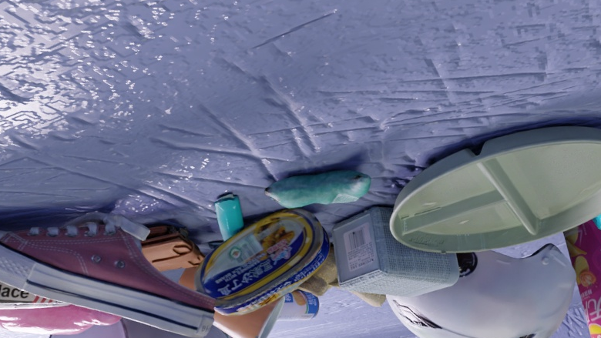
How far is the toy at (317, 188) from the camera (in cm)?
63.0
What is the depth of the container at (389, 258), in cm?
80.0
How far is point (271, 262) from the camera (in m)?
0.715
